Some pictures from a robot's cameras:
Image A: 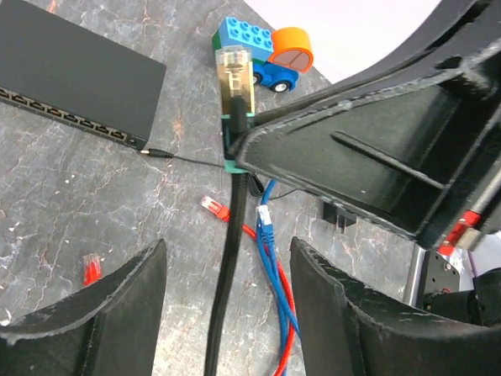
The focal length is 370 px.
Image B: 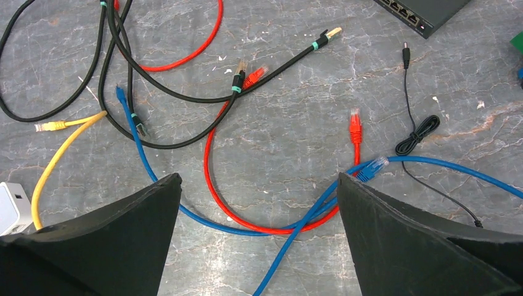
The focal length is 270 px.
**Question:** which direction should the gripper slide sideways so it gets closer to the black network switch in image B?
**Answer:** right

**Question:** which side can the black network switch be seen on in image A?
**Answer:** left

